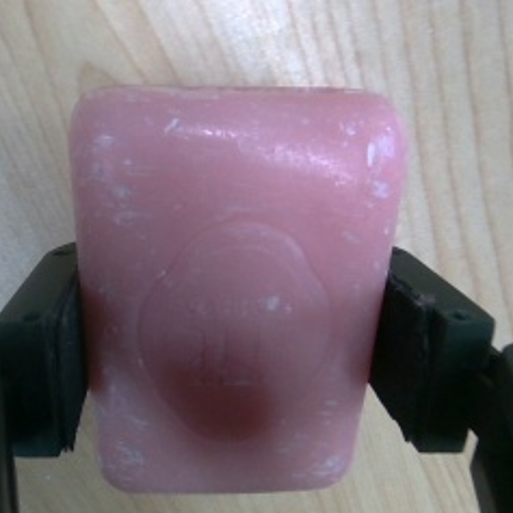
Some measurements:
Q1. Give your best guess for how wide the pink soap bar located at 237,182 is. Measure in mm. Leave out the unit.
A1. 46

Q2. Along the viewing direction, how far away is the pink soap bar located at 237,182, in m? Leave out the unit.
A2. 0.063

